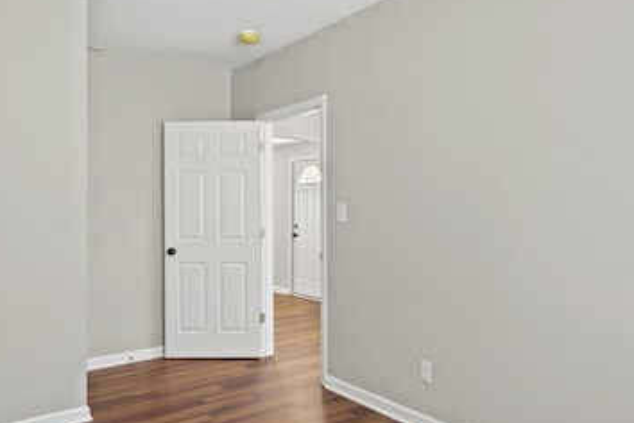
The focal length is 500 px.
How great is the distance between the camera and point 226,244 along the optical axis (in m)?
4.22

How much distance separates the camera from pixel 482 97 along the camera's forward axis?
260 cm

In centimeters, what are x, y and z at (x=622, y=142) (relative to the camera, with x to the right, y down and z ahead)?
(125, -28, 207)

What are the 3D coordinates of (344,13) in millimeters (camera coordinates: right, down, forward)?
(182, -1323, 3359)

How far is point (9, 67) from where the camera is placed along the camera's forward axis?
2694mm

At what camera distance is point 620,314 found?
2.08m

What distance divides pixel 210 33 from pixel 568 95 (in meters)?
2.53

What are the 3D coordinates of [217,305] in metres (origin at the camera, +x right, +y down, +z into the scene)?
(-0.85, 0.80, 4.22)

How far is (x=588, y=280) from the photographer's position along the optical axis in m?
2.18

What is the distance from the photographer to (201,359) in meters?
4.22

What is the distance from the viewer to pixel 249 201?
422cm

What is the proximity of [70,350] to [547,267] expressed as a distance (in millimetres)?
2654

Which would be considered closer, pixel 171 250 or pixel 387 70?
pixel 387 70

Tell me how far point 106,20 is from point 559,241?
3167mm

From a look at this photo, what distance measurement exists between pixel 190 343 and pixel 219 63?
2.46 meters

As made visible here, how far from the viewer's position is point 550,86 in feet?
7.62

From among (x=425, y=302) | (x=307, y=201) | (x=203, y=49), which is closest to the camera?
(x=425, y=302)

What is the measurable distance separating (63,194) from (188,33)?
1558mm

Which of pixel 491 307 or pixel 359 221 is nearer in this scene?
pixel 491 307

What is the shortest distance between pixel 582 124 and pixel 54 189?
2756 millimetres

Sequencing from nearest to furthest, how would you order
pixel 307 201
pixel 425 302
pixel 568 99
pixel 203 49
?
pixel 568 99, pixel 425 302, pixel 203 49, pixel 307 201

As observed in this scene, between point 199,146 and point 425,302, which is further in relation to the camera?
point 199,146

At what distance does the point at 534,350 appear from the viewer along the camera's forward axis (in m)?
2.37
